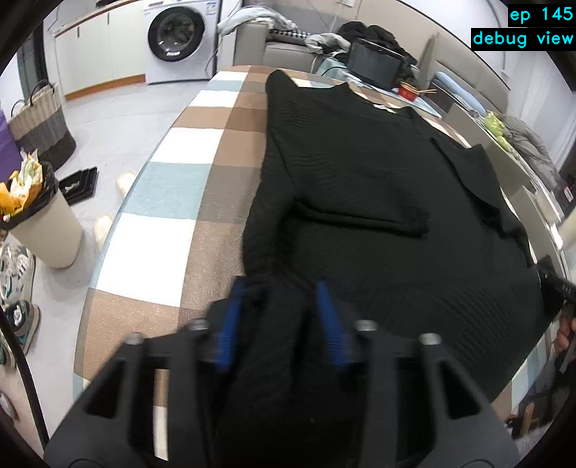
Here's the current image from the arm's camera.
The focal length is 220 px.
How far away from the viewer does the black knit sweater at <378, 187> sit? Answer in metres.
~0.202 m
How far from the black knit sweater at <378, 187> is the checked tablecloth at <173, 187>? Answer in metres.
~0.192 m
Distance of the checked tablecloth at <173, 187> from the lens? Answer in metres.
~0.178 m
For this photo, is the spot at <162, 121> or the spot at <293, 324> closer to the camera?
the spot at <293, 324>
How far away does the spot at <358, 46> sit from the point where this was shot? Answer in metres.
~0.758 m
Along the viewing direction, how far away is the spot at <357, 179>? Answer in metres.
~0.202 m
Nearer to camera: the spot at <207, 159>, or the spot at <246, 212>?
the spot at <246, 212>
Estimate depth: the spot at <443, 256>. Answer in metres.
~0.168 m
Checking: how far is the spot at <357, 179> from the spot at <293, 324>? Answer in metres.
~0.148 m
